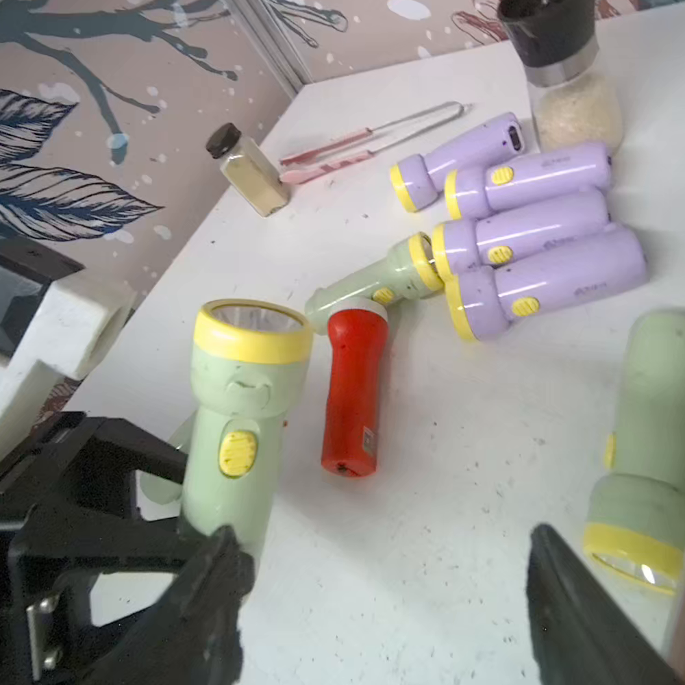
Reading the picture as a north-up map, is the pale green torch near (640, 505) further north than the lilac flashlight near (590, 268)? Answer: No.
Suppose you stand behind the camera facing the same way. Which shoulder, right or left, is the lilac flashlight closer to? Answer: Right.
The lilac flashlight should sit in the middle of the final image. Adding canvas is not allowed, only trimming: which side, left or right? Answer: Left.
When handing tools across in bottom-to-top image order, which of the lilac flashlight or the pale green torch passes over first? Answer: The pale green torch.
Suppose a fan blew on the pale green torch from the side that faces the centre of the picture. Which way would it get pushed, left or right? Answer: Right.
